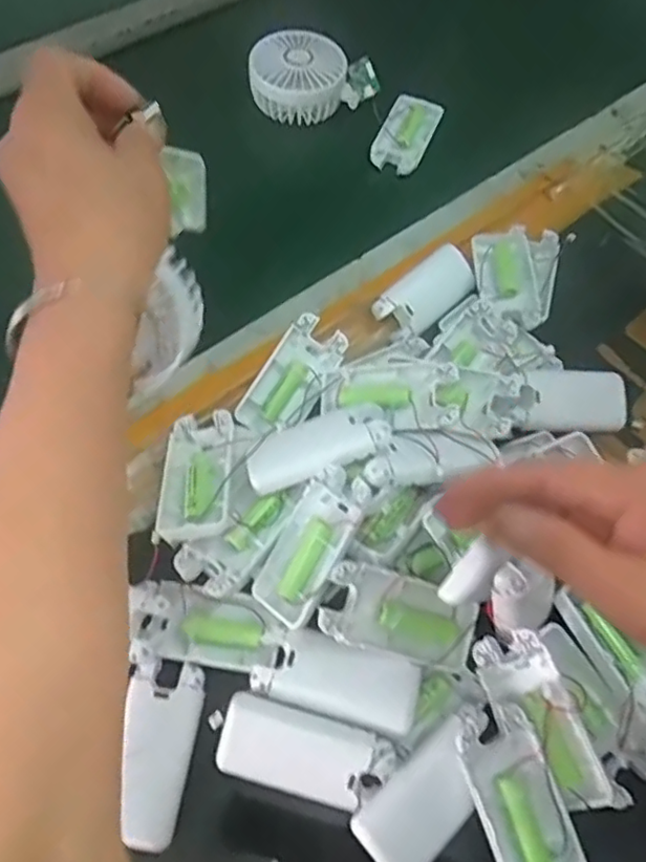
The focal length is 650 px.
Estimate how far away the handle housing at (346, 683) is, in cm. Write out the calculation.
Edges: (254, 667), (414, 721)
True size ≈ 9.6 cm
Apparent size = √((414 − 254)² + (721 − 667)²) = 169 px
Depth = focal length × true size ÷ apparent size = 650 × 9.6 ÷ 169 = 36.9 cm
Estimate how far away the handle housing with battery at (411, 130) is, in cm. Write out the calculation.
Edges: (417, 97), (380, 170)
True size ≈ 7.6 cm
Apparent size = √((417 − 380)² + (170 − 97)²) = 82 px
Depth = focal length × true size ÷ apparent size = 650 × 7.6 ÷ 82 = 60.2 cm
